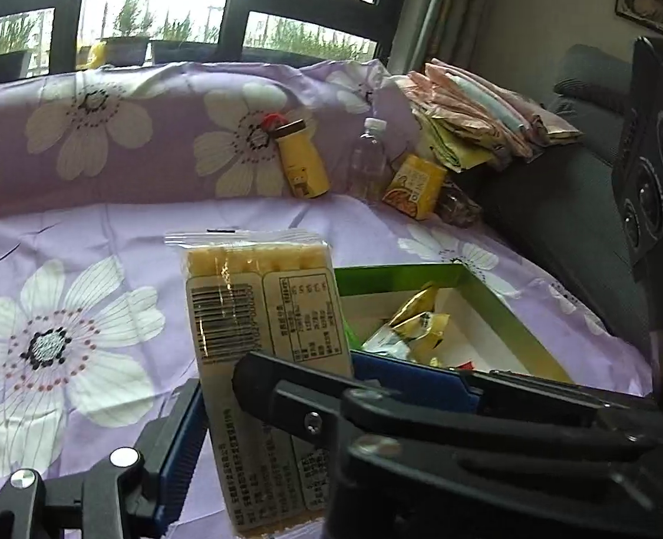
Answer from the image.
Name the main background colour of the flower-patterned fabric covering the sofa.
Light purple
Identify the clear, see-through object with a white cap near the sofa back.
A plastic bottle
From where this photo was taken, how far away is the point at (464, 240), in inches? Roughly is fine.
27 in.
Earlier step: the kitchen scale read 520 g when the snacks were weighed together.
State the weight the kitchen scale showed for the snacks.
520 g
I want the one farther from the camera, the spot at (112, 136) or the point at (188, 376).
The spot at (112, 136).
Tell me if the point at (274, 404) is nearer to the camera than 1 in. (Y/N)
N.
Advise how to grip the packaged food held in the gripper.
Gently, to avoid crushing it
